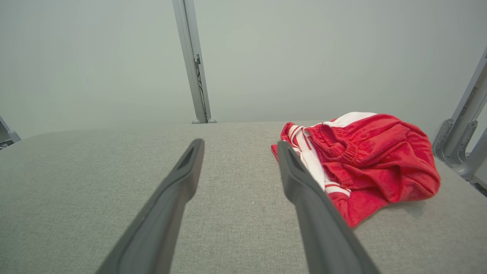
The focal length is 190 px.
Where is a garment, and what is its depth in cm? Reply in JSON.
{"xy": [364, 152], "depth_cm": 24.3}
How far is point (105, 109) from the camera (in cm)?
79.9
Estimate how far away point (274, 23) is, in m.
0.59
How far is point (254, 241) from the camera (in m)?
0.21
